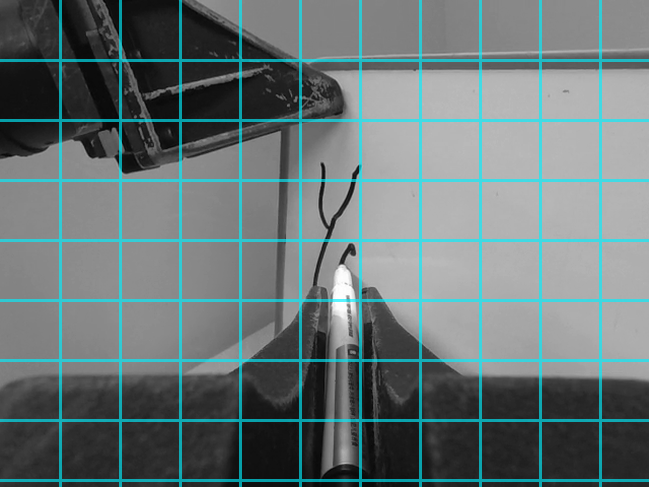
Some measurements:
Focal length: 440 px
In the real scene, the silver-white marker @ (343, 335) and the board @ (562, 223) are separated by 3.7 in, point to point.
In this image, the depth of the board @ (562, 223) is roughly 6.0 in.
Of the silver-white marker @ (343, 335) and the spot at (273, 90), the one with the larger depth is the spot at (273, 90).
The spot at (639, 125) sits 5.2 in from the camera.
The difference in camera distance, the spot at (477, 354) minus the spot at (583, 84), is 1.6 in.
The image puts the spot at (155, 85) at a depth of 7.0 in.
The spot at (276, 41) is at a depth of 20.6 in.
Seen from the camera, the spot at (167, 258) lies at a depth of 22.2 in.
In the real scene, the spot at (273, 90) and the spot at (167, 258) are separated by 16.7 in, point to point.
